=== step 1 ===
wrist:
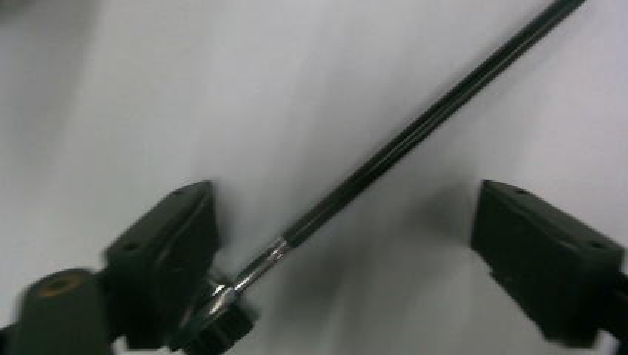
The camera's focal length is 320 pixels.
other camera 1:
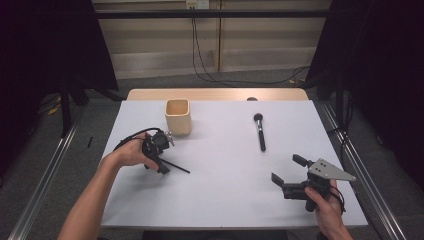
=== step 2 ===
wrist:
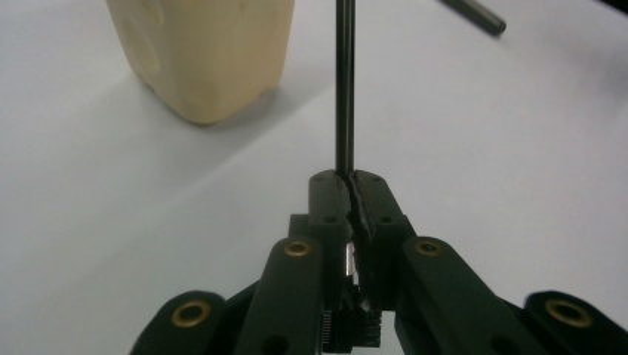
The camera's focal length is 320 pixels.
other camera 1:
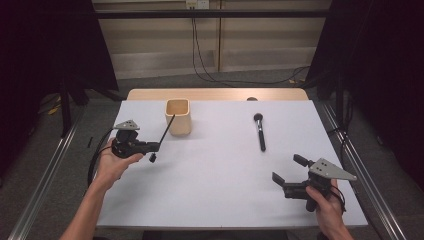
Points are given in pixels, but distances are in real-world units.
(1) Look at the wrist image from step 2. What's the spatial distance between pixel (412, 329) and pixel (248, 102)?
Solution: 17.9 centimetres
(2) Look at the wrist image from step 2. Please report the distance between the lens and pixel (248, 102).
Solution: 21.4 centimetres
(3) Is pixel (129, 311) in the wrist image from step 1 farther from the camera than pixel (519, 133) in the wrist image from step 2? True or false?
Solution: false
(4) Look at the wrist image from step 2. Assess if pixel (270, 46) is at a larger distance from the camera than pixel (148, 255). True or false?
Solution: true
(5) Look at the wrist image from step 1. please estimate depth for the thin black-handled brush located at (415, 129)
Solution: 9.4 centimetres
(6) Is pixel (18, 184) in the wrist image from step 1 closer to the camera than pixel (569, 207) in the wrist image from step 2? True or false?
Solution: true
